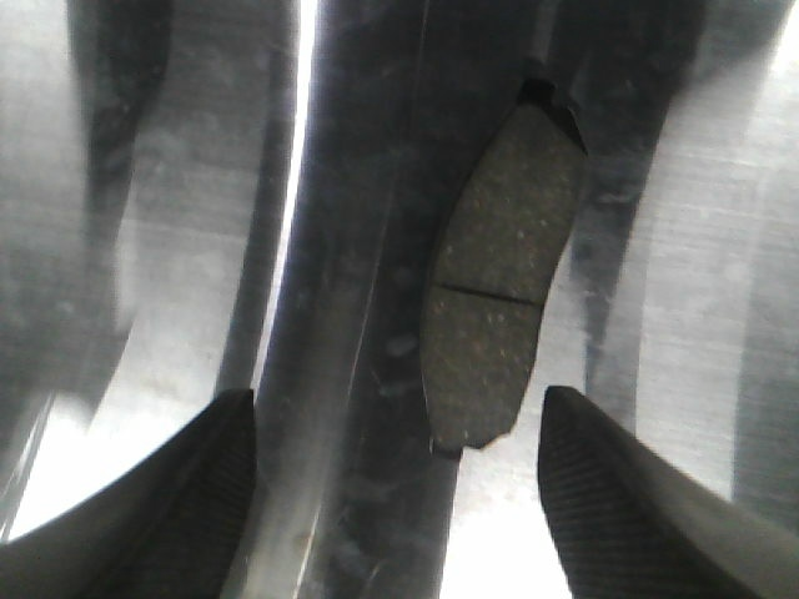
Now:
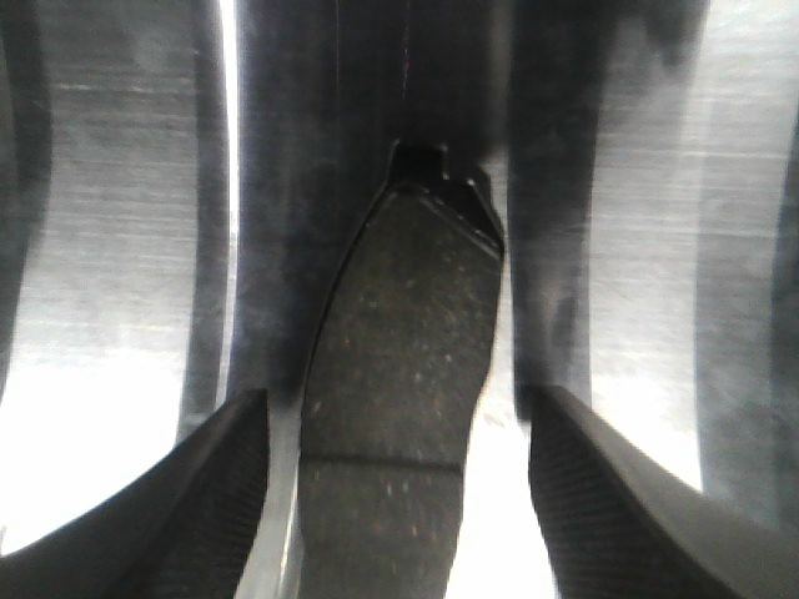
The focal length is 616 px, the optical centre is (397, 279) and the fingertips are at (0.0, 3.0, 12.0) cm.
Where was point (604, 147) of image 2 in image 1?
[681, 89]
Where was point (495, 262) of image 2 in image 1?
[582, 159]
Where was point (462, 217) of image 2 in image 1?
[564, 128]
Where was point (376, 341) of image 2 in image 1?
[496, 205]
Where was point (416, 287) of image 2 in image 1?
[528, 169]
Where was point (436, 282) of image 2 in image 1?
[542, 167]
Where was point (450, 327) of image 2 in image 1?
[547, 200]
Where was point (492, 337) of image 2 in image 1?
[574, 209]
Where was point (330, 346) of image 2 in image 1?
[465, 206]
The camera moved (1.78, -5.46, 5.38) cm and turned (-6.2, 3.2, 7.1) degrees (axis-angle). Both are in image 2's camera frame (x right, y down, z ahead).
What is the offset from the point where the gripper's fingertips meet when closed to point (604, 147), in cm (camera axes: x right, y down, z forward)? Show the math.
In image 1: (681, 89)
Lens distortion: small
Without the rotation = (681, 89) rotated by (6.2, -3.2, -7.1) degrees = (621, -14)
Parallax in y = -14 - 147 = -161 px
Pixels from centre = -14 - 279 = -293 px
Depth = (focal length * move down - pixels from centre * move ahead) / parallax = (616 * (-5.46) - (-293) * 5.38) / (-161) = (-3363.36 - (-1576.34)) / (-161) = -1787.02 / (-161) = 11.1 cm
Right of the camera = (x - centre x) * depth / focal length = (604 - 397) * 11.1 / 616 = 3.7 cm
Down from the camera = (y - centre y) * depth / focal length = (147 - 279) * 11.1 / 616 = -2.4 cm
Offset = (right, down, depth) - fingertips = (3.7, -2.4, 11.1) - (0.0, 3.0, 12.0) = (3.7, -5.4, -0.9) cm
Would closing now pinch that exact spot? no
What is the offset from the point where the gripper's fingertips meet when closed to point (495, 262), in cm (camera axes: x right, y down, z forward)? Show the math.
In image 1: (582, 159)
Lens distortion: small
Without the rotation = (582, 159) rotated by (6.2, -3.2, -7.1) degrees = (529, 70)
Parallax in y = 70 - 262 = -192 px
Pixels from centre = 70 - 279 = -209 px
Depth = (focal length * move down - pixels from centre * move ahead) / parallax = (616 * (-5.46) - (-209) * 5.38) / (-192) = (-3363.36 - (-1124.42)) / (-192) = -2238.94 / (-192) = 11.7 cm
Right of the camera = (x - centre x) * depth / focal length = (495 - 397) * 11.7 / 616 = 1.9 cm
Down from the camera = (y - centre y) * depth / focal length = (262 - 279) * 11.7 / 616 = -0.3 cm
Offset = (right, down, depth) - fingertips = (1.9, -0.3, 11.7) - (0.0, 3.0, 12.0) = (1.9, -3.3, -0.3) cm
Would closing now pinch that exact spot? no
